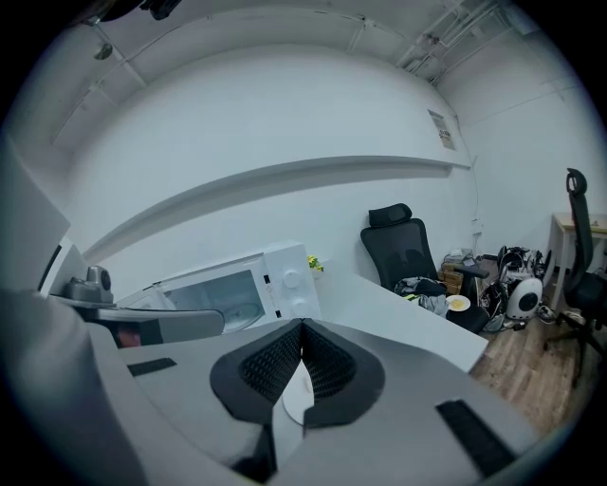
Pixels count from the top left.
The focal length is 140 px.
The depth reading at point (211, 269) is 31.5 cm.
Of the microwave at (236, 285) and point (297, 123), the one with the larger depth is point (297, 123).
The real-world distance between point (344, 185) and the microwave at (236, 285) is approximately 100.9 cm.
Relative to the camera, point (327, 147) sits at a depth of 86.7 cm.
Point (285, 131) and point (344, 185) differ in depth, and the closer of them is point (285, 131).
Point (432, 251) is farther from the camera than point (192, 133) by 60.2 cm.
